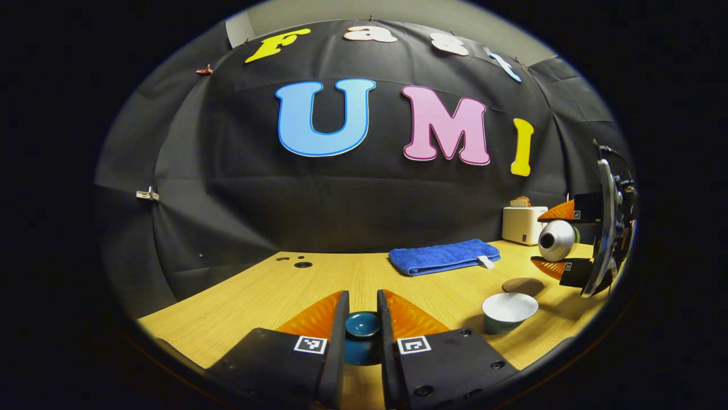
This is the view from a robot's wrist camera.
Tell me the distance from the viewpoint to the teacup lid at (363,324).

98mm

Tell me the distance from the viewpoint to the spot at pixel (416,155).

551mm

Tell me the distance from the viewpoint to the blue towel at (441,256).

469mm

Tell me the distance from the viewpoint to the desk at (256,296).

266mm

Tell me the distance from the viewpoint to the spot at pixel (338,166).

542mm

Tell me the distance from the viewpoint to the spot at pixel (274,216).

562mm

